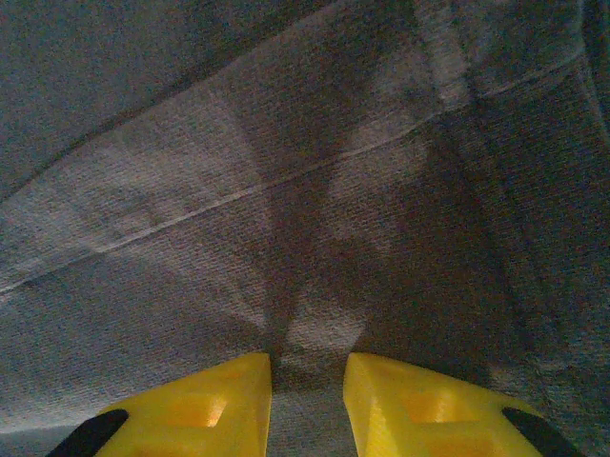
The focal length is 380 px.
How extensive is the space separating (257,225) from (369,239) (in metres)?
0.026

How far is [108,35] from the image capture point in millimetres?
86

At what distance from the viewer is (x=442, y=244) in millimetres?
78

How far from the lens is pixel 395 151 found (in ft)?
0.250

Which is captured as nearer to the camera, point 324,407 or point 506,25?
point 506,25

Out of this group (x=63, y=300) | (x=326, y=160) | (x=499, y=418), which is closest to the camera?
(x=499, y=418)

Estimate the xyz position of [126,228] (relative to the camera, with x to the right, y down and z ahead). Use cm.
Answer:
(-4.7, -0.1, 9.8)

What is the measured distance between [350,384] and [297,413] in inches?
0.78

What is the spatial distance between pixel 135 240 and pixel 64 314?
0.038m

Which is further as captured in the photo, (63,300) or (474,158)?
(63,300)

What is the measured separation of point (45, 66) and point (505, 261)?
116mm

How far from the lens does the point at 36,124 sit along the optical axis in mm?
97

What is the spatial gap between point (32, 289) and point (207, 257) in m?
0.062

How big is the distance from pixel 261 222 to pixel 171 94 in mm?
36

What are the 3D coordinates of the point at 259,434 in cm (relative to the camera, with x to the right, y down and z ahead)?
(-0.9, 4.1, 7.5)

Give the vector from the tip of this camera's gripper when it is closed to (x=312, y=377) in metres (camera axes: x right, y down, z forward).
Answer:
(0.000, 0.002, 0.002)

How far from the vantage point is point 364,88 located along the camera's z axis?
74 mm

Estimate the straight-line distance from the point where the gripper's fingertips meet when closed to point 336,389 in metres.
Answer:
0.008

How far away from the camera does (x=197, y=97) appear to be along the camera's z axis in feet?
0.275

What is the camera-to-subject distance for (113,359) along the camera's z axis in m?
0.111

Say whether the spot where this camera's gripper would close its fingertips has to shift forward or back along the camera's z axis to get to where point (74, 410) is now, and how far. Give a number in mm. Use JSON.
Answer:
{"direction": "forward", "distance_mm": 29}

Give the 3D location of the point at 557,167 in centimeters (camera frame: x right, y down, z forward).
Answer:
(4.7, -1.2, 6.9)

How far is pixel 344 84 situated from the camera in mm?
75

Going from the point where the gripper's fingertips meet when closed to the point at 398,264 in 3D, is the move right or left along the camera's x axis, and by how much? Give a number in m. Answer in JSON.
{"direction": "right", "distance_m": 0.018}

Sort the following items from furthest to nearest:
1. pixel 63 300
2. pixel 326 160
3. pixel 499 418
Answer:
pixel 63 300, pixel 326 160, pixel 499 418

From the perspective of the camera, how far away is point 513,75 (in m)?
0.067
